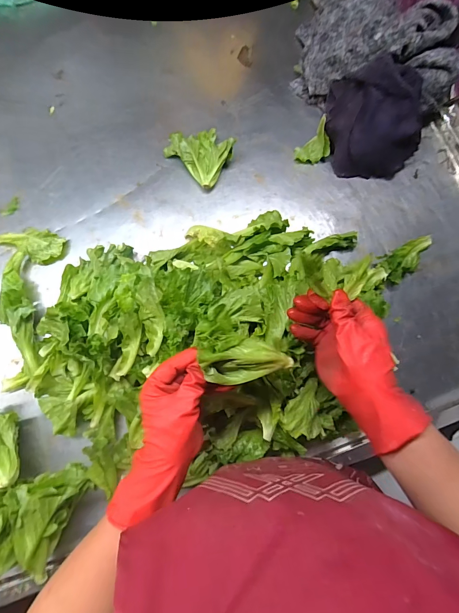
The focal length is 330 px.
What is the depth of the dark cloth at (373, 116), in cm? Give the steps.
Edges: (383, 53), (383, 179)
Actual size ≈ 19.6 cm
Size in the image = 179 - 53 = 126 px
Distance from the camera = focal length · actual size / size in the image = 330 · 19.6 / 126 = 51.3 cm
